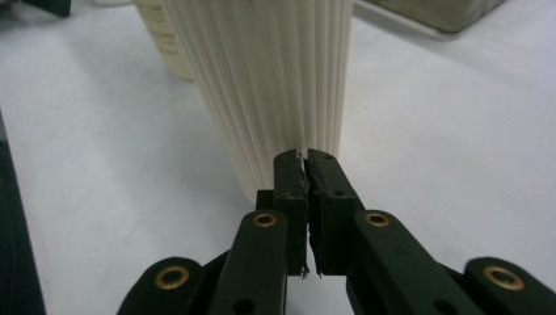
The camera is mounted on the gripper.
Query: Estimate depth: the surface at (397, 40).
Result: approximately 223 millimeters
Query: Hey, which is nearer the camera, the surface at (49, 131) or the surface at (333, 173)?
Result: the surface at (333, 173)
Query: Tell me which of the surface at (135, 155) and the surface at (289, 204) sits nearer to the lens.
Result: the surface at (289, 204)
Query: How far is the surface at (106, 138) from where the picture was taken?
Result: approximately 200 millimeters
